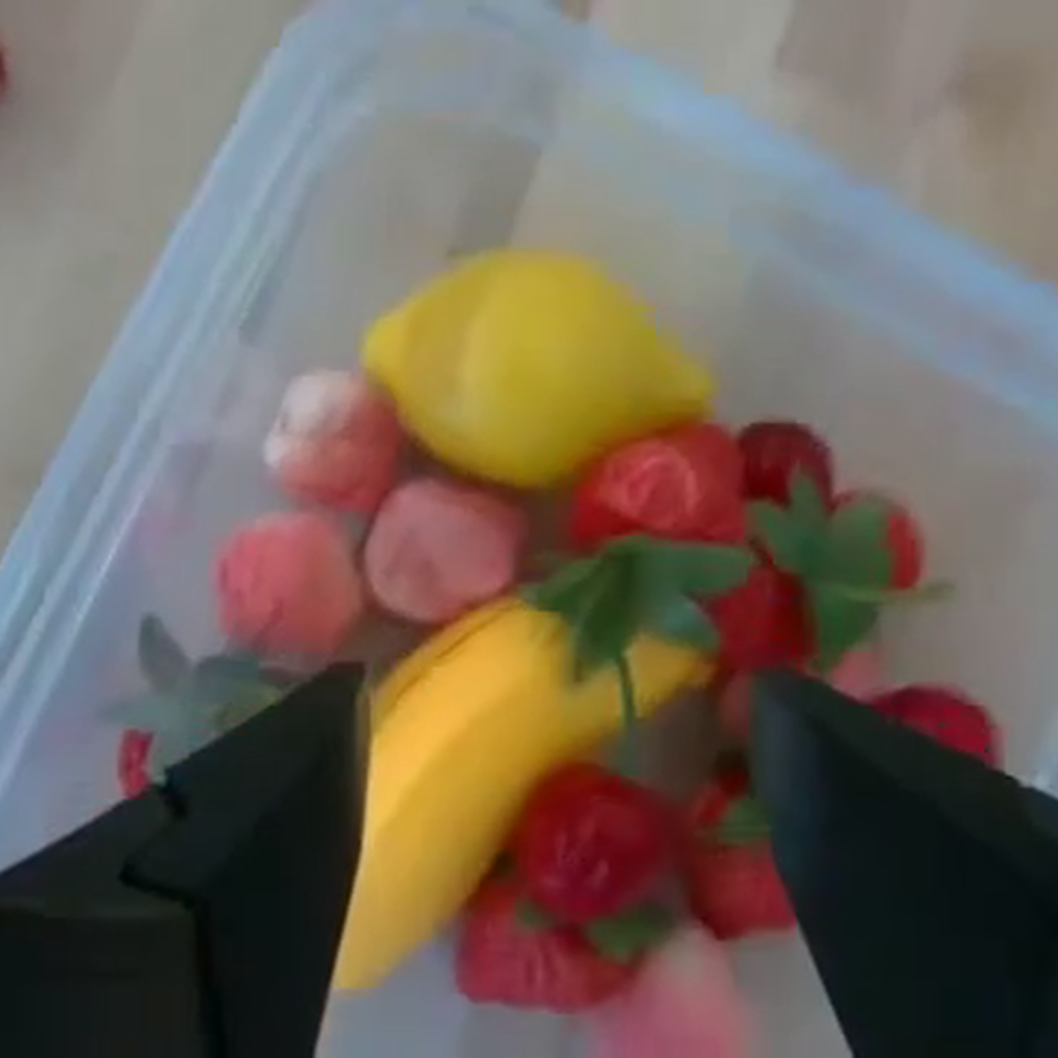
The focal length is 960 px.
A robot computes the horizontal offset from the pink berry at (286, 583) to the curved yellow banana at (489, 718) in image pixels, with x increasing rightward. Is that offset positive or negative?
Positive.
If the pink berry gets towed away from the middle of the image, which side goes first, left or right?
Left.
